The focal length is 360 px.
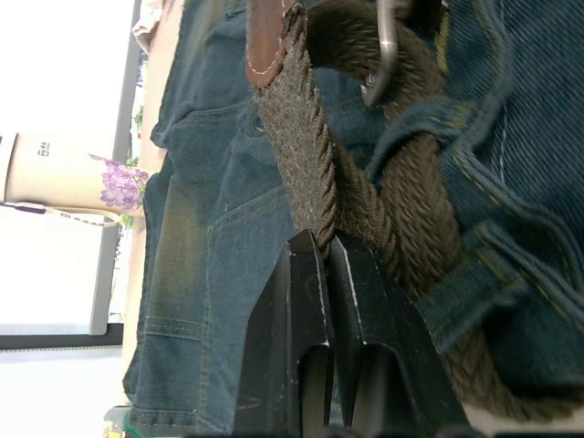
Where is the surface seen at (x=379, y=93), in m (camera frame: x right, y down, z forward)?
(0.030, -0.042, 0.121)

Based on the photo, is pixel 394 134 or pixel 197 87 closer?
pixel 394 134

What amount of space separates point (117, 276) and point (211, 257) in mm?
540

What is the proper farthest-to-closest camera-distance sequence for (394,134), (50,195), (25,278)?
(25,278), (50,195), (394,134)

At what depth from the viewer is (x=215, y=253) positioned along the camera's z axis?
0.258m

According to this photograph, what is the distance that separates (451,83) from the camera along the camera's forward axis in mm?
121

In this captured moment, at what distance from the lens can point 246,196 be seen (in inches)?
9.31

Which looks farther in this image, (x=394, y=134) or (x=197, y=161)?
(x=197, y=161)

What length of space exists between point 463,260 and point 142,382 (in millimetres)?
277

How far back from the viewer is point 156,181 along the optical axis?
1.333 feet

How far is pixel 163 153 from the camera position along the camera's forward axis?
17.73 inches

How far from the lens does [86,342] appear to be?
0.641 m

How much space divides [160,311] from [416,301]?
25.8 cm

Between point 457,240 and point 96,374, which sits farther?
point 96,374

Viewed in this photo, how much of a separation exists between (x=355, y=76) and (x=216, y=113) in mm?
189

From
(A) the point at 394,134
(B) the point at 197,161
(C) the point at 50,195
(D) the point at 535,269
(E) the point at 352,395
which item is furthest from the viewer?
(C) the point at 50,195

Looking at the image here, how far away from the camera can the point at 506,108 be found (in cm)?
10.5

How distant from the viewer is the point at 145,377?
28.6cm

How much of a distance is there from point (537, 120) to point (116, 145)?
2.699ft

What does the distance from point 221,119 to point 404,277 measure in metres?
0.228

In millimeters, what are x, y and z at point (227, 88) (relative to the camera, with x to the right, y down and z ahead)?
(-51, -103, 283)

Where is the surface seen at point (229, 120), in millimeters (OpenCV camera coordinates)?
(-47, -74, 273)

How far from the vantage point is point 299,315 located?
0.063 m
